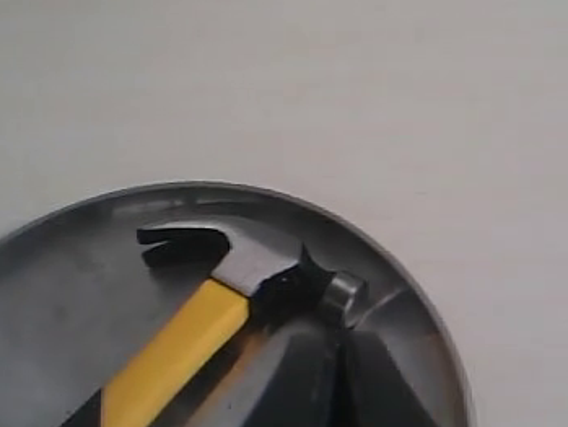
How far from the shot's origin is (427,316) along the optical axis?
0.366 metres

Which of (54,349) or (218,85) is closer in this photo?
(54,349)

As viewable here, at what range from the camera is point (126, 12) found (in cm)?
57.5

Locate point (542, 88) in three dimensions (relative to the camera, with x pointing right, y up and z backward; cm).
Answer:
(15.7, 7.5, -47.6)

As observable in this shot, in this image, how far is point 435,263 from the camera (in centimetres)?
40.2

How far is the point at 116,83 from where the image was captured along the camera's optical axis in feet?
1.721

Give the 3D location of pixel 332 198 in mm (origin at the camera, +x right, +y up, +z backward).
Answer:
(27, 8, -438)

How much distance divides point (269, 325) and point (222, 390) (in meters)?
0.037

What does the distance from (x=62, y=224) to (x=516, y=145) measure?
0.252m

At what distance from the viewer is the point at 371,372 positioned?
0.103 m

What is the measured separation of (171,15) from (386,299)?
29.2 cm

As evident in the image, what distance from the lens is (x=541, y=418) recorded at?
1.127 ft

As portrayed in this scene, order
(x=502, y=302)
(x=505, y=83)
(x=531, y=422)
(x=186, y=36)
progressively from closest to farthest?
1. (x=531, y=422)
2. (x=502, y=302)
3. (x=505, y=83)
4. (x=186, y=36)

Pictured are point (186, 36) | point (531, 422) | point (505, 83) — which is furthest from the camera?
point (186, 36)

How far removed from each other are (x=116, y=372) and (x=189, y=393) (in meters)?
0.037

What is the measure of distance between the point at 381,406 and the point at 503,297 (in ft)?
1.002

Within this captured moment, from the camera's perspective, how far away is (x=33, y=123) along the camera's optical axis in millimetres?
507

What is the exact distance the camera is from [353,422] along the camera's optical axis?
0.092m

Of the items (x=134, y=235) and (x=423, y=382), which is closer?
(x=423, y=382)

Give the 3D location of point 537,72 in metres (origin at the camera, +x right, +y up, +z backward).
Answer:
(0.157, 0.087, -0.486)

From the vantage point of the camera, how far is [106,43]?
0.555 metres

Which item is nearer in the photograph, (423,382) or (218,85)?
(423,382)

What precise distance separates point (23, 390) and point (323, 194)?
6.95 inches
